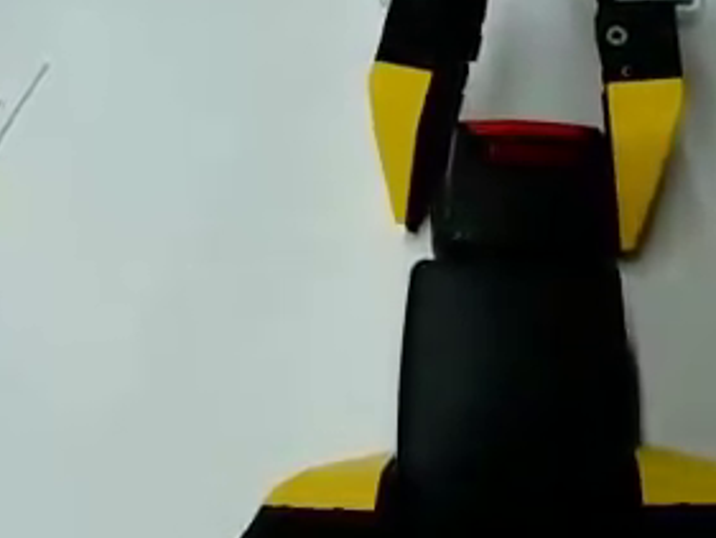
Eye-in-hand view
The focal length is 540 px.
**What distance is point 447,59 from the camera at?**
146 mm.

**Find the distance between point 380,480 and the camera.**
99 mm.

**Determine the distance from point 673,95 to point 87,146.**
250 mm.

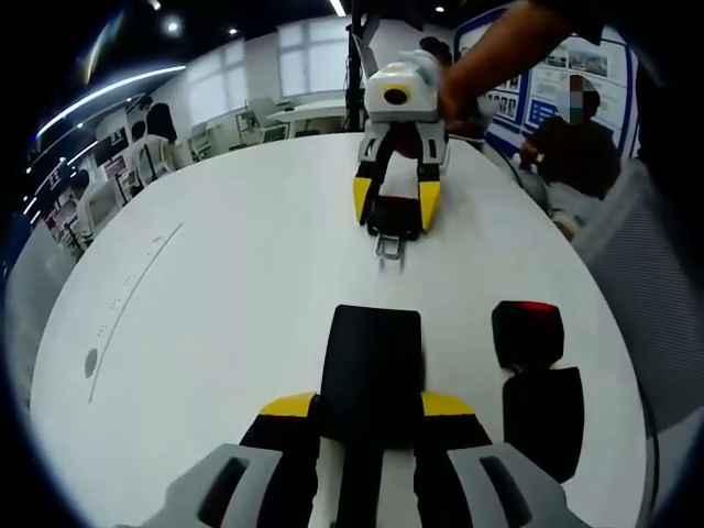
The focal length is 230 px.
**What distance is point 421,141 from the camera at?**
211 mm.

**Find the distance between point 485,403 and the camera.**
114 mm.

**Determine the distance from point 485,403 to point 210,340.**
198 mm.

